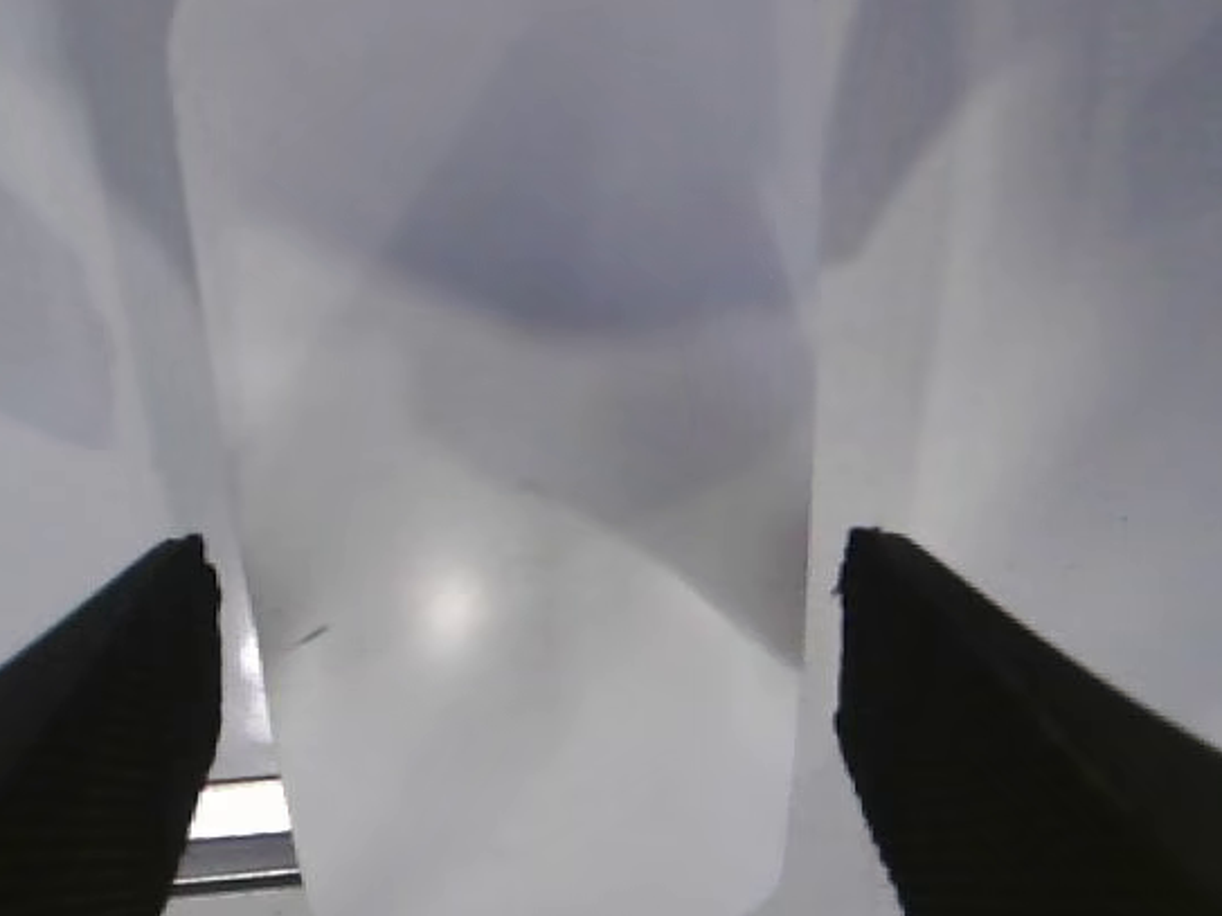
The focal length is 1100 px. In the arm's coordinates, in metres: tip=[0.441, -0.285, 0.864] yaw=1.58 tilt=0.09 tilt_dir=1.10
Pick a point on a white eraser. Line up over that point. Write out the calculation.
White eraser: pixel (500, 417)
Where the gripper would land: (523, 574)
Offset right in the image ~ -0.002 m
Offset up in the image ~ 0.019 m
Image right, in the arm's axes = (cos(yaw), sin(yaw)) = (cos(1.58), sin(1.58)) = (-0.009, 1.000)
Image up, in the arm's axes = (-sin(yaw), cos(yaw)) = (-1.000, -0.009)
Move = offset right * image right + offset up * image up = -0.002 * (-0.009, 1.000) + 0.019 * (-1.000, -0.009) = (-0.019, -0.002) m
New position = tip + move = (0.441, -0.285) + (-0.019, -0.002) = (0.422, -0.287) m
Length of the move = sqrt((-0.019)**2 + (-0.002)**2) = 0.019 m
Lined up before the move (within 0.02 m)? 0.019 < 0.02, so yes
